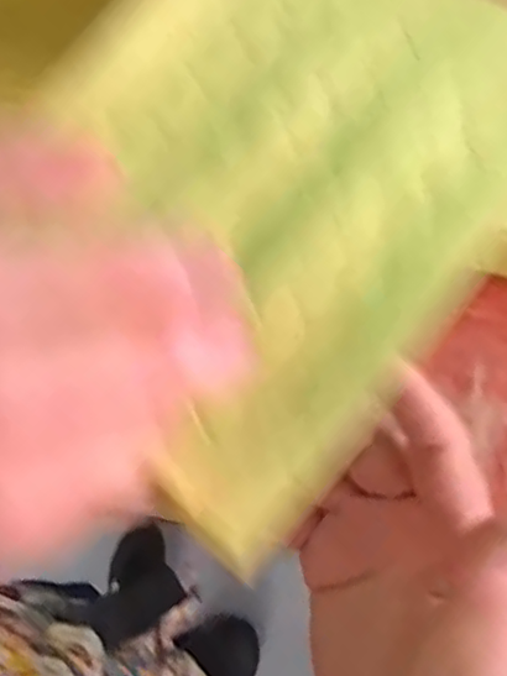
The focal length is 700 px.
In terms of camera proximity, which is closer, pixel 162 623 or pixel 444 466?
pixel 444 466

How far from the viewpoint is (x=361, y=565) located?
0.280 m

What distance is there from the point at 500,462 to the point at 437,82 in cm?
35.5

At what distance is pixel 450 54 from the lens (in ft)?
0.613

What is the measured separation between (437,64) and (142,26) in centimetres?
8.3

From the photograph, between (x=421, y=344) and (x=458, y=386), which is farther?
(x=458, y=386)

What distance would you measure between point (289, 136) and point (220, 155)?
0.020 meters

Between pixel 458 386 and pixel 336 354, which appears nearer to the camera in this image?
pixel 336 354

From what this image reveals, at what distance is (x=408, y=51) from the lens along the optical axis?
0.188 m

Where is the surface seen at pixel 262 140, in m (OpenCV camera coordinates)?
(0.003, -0.053, 0.185)

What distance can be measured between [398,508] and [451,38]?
0.542 ft

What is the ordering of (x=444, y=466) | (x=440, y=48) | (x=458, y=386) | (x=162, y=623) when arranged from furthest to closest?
(x=162, y=623)
(x=458, y=386)
(x=444, y=466)
(x=440, y=48)

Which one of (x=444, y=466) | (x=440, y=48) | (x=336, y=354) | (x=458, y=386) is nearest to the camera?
(x=336, y=354)

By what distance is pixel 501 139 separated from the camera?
17.9 cm

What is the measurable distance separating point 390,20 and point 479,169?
5.2 centimetres

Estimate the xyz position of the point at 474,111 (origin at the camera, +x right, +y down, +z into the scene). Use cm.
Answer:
(5.9, -6.0, 18.2)

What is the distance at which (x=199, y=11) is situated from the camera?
0.634ft

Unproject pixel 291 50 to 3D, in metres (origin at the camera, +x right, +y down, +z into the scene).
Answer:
(0.011, -0.081, 0.192)

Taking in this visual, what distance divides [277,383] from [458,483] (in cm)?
11.6

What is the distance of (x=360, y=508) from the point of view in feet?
0.907

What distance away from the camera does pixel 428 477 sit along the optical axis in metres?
0.251

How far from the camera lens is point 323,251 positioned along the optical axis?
173 millimetres

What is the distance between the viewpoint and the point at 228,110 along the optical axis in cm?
18.7
